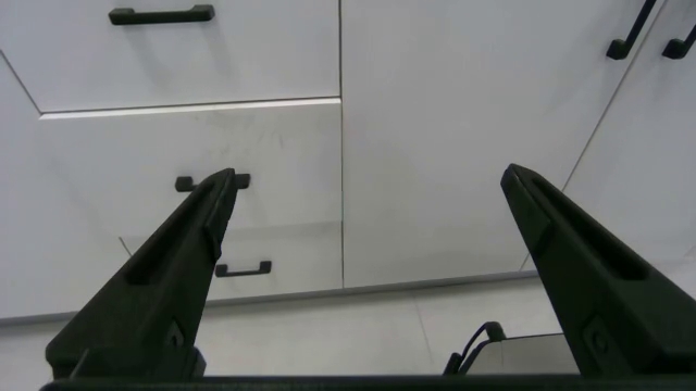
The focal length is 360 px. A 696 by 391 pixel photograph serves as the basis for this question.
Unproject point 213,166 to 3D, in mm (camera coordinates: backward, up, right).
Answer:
(-503, 47, -186)

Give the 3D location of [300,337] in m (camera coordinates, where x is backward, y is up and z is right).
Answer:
(-0.776, -0.300, -0.097)

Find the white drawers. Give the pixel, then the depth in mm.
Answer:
[186, 54], 413 mm

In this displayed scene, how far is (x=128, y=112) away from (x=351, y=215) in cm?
35.6

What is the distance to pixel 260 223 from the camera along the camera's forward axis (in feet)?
1.924

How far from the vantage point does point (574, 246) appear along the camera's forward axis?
0.092 meters

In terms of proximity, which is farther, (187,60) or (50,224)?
(50,224)

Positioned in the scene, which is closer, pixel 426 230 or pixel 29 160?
pixel 29 160

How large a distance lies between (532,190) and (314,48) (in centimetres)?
37.0

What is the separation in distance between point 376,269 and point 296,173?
29.7 centimetres

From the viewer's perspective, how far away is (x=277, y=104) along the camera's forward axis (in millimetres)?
456

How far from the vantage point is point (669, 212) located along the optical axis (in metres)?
0.706

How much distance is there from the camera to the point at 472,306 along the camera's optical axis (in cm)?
83.2

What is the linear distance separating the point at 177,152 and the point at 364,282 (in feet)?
1.451

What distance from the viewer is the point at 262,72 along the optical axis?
0.434 meters

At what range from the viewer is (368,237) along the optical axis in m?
0.651

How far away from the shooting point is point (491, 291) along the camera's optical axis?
85.9 centimetres
